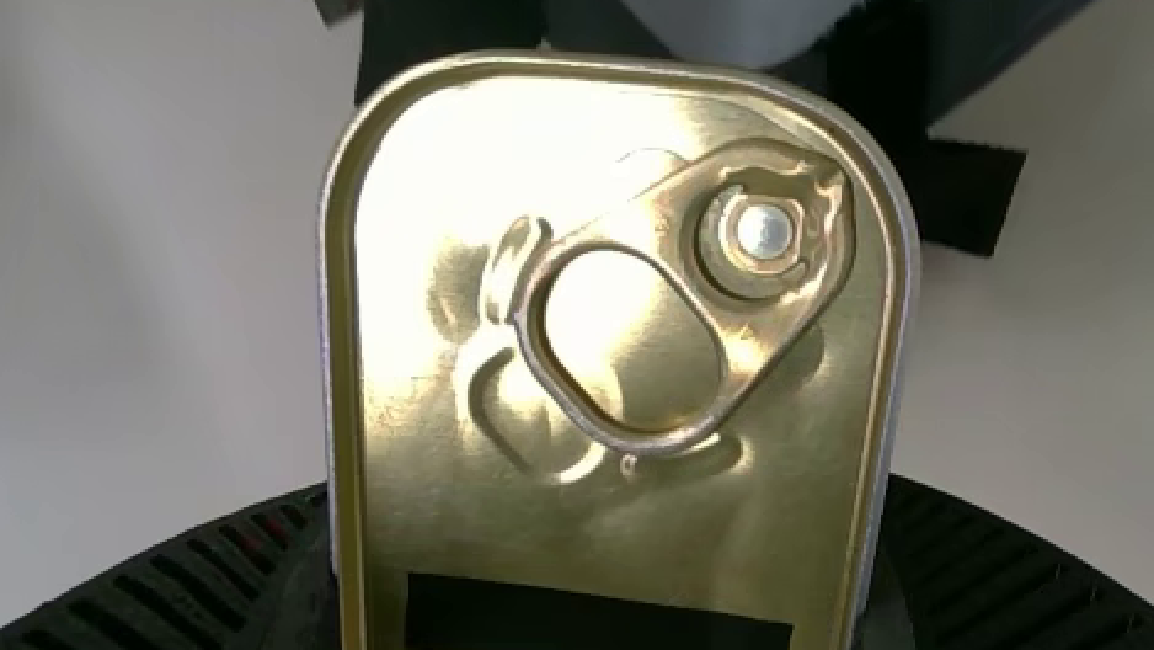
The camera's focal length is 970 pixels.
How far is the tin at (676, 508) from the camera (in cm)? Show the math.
Physical span ≈ 5.3 cm
Endpoints: (332, 455), (874, 539)
Span in pixels = √((874 - 332)² + (539 - 455)²) = 548 px
Depth = focal length × physical span / span in pixels = 970 × 5.3 / 548 = 9.4 cm
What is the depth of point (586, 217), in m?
0.09
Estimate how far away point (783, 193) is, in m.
0.09
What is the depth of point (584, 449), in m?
0.09
